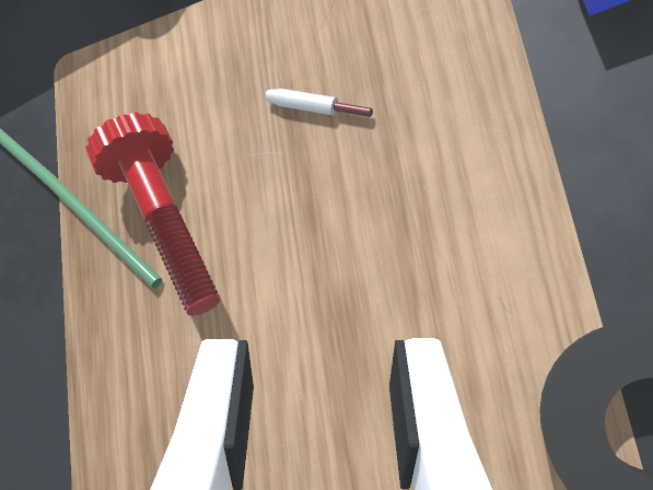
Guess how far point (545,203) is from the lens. 21.9 centimeters
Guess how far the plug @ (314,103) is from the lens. 25.1 centimeters
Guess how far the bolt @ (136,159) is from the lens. 25.5 centimeters
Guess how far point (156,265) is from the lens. 27.2 centimeters
